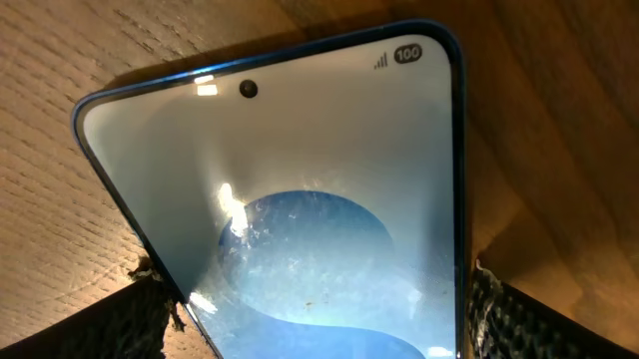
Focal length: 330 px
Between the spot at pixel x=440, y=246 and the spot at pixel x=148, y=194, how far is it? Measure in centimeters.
around 7.1 cm
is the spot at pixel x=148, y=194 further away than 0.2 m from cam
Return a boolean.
false
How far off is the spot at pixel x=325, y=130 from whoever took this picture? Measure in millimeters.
around 66 mm
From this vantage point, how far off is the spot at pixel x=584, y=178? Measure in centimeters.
around 8.1 cm
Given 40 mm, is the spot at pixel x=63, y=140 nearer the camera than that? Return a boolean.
false
